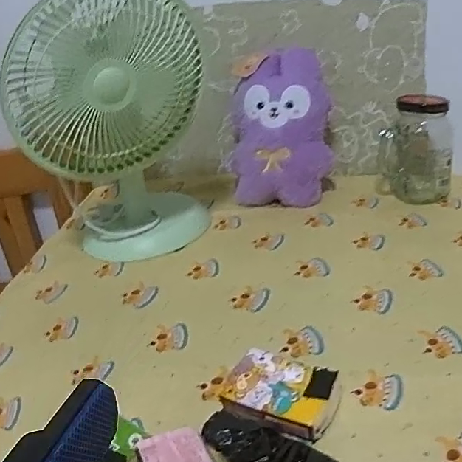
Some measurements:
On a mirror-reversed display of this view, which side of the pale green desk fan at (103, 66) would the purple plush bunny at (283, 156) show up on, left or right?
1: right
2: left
2
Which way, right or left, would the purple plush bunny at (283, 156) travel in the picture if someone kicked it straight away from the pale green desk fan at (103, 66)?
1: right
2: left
1
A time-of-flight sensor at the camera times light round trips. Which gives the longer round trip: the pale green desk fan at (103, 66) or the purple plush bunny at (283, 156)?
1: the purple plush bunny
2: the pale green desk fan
1
